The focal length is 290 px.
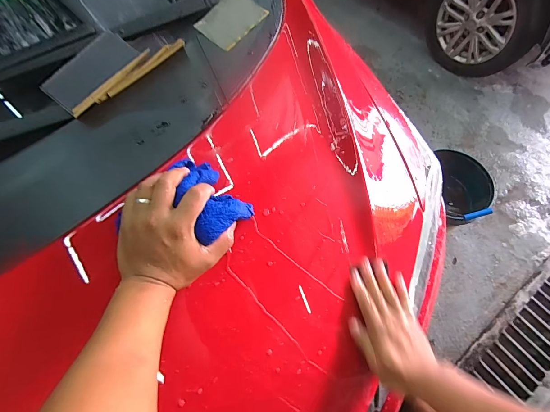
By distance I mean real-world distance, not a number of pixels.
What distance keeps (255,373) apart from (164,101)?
16.46 inches

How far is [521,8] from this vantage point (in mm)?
1325

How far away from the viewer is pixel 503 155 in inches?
57.48

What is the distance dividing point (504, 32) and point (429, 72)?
420 mm

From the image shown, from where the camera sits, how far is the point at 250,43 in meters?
0.50

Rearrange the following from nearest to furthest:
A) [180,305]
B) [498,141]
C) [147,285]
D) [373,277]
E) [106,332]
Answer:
[106,332], [147,285], [180,305], [373,277], [498,141]

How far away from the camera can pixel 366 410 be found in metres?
0.44

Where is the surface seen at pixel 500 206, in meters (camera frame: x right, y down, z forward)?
(1.103, 0.005, 1.320)

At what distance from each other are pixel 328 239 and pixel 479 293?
112.0cm

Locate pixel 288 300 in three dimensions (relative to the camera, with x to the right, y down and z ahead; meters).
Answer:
(0.021, 0.136, 0.409)

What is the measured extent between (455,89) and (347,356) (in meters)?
1.90

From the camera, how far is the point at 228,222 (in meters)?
0.36

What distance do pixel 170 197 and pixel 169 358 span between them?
203mm

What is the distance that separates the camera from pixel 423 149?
581 millimetres

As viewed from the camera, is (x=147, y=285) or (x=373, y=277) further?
(x=373, y=277)

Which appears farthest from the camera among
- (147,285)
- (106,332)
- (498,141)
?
(498,141)

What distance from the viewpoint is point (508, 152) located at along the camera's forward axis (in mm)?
1462

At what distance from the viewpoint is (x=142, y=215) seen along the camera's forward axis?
0.34 meters

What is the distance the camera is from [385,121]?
54.7 cm

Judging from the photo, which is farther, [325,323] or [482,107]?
[482,107]

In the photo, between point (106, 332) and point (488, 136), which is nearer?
point (106, 332)

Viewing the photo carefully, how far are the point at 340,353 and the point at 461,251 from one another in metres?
1.13

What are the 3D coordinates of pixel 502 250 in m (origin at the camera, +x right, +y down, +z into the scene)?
(1.035, 0.201, 1.225)
